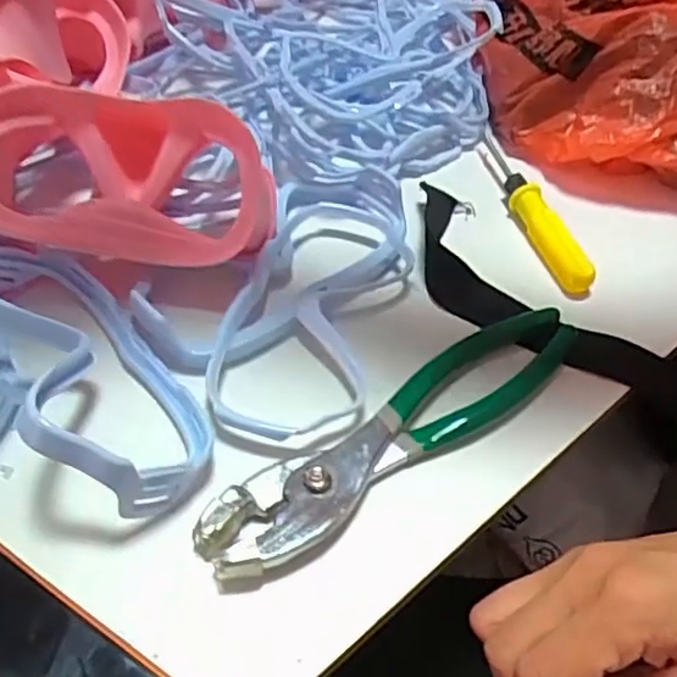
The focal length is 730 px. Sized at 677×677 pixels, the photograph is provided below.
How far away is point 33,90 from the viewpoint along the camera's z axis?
34.3cm

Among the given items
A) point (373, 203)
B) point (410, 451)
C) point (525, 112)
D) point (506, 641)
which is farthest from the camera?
point (525, 112)

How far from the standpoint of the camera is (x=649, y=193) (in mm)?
442

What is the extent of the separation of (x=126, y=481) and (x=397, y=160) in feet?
0.828

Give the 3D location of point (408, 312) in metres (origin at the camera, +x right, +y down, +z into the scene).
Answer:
(0.035, -0.012, 0.366)

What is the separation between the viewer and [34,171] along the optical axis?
41.0cm

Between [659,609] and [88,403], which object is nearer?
[659,609]

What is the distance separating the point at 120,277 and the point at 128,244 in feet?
0.080

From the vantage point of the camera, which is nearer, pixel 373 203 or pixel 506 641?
pixel 506 641

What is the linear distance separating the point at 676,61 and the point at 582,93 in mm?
51

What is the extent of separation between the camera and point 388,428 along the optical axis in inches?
12.14

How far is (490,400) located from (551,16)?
290mm

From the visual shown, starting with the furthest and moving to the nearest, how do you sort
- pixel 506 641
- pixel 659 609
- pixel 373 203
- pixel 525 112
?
pixel 525 112 → pixel 373 203 → pixel 506 641 → pixel 659 609

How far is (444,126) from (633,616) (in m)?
0.313

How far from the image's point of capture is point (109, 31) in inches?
17.19

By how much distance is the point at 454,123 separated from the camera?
0.453 m

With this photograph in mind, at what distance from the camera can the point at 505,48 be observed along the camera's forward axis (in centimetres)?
47.0

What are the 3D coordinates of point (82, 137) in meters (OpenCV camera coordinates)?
(-0.124, -0.097, 0.363)

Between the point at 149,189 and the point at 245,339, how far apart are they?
0.104 metres

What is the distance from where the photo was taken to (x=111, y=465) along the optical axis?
0.837ft

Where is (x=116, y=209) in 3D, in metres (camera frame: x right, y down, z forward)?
(-0.105, -0.061, 0.351)

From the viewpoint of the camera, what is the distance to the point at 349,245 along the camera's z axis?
15.84 inches
